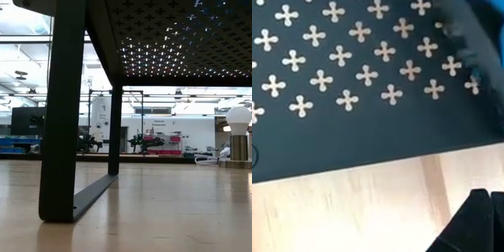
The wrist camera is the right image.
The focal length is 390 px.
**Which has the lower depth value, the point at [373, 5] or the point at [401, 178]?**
the point at [373, 5]

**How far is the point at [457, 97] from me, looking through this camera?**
around 14.6cm

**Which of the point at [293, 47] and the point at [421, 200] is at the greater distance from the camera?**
the point at [421, 200]

